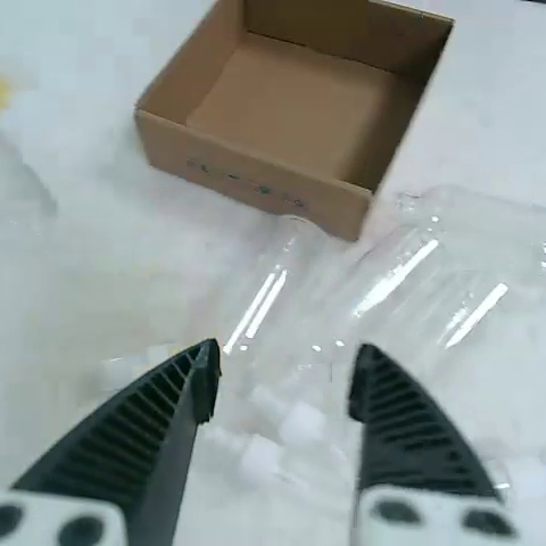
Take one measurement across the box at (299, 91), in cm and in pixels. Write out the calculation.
Physical size ≈ 16.5 cm
Edges: (182, 44), (403, 133)
Size in pixels = √((403 - 182)² + (133 - 44)²) = 238 px
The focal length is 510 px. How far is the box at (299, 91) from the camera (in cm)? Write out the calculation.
Distance = focal length · physical size / size in pixels = 510 · 16.5 / 238 = 35.4 cm
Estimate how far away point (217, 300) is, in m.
0.310
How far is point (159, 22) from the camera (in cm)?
42.9
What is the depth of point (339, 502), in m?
0.261
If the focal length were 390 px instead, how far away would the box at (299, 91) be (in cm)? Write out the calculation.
Distance = focal length · physical size / size in pixels = 390 · 16.5 / 238 = 27.0 cm
